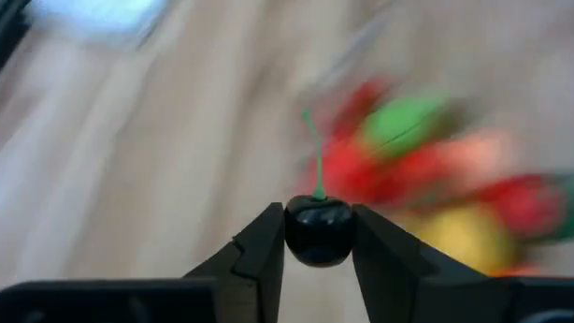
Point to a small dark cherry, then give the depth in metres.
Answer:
[318,232], 0.092 metres

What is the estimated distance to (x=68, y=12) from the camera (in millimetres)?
297

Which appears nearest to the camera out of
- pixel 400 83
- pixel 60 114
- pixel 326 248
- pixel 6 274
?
pixel 326 248

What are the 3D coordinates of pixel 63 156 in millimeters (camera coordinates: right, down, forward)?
(-190, -4, 255)

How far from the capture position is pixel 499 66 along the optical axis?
32.4 centimetres

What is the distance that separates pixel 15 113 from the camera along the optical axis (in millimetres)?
263

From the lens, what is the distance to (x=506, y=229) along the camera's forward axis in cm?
23.7

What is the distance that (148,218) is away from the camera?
246 mm

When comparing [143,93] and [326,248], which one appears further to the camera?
[143,93]

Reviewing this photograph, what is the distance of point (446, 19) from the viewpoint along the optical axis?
339 mm

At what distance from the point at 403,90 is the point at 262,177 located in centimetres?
16.8

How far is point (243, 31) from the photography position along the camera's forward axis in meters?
0.311

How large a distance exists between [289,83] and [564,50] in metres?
0.317

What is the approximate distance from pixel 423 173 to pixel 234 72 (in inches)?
7.63

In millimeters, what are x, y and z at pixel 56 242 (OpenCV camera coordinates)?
(-180, 64, 235)

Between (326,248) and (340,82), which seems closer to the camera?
(326,248)

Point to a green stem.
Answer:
[319,191]

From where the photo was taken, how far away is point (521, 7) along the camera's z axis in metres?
0.353

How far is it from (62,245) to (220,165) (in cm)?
13.6
